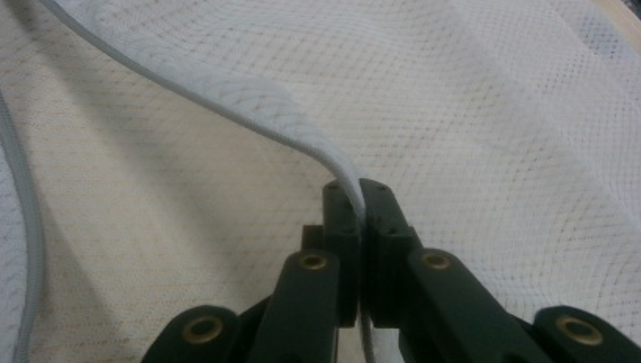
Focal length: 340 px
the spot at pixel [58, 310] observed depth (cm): 12.3
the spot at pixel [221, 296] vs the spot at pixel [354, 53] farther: spot at pixel [354, 53]
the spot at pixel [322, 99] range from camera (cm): 19.0
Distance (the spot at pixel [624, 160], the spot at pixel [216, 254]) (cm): 29.0
